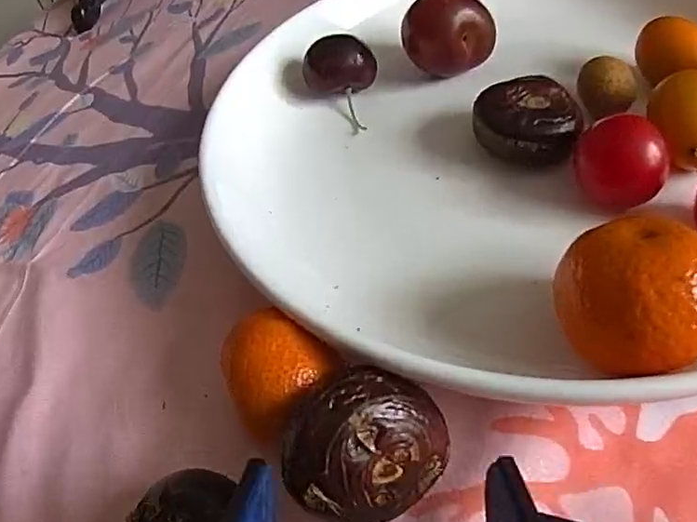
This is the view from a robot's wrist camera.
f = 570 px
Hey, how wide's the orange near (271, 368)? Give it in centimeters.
Approximately 3 cm.
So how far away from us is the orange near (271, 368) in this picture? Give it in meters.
The orange near (271, 368) sits about 0.14 m away.
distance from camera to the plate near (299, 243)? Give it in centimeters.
I'd say 18 cm.
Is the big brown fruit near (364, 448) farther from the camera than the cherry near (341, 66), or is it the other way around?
The cherry, it's more distant.
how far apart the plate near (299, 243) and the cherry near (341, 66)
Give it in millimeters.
It comes to 90 mm.
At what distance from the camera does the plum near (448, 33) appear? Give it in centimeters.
That's 21 cm.
